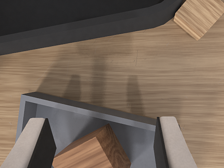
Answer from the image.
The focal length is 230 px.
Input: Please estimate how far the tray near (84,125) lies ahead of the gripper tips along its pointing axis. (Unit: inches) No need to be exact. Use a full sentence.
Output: Only counting the approach direction, the tray near (84,125) is forward of the fingertip plane by 5 inches.
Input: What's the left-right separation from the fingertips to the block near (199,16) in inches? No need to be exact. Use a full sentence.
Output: Measured left/right from the fingertips, the block near (199,16) sits 3 inches to the right.
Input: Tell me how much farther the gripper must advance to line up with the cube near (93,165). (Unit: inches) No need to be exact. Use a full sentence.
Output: In the pointing direction, the distance still to close between the jaws and the cube near (93,165) is 2 inches.
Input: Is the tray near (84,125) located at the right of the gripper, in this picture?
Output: No
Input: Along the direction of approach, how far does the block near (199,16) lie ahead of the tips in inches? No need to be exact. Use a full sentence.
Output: Only counting the approach direction, the block near (199,16) is forward of the fingertip plane by 5 inches.
